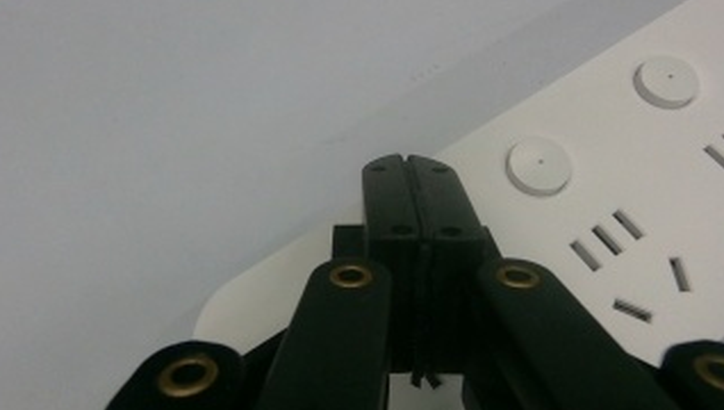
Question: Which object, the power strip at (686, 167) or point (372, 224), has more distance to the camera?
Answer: power strip at (686, 167)

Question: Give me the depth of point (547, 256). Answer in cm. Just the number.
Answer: 10.6

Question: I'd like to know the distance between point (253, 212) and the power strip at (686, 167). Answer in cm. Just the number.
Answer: 11.5

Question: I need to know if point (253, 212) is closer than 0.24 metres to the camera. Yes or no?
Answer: Yes

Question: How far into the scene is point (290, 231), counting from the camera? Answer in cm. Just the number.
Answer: 14.6

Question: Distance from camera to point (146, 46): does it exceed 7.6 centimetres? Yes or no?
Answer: Yes

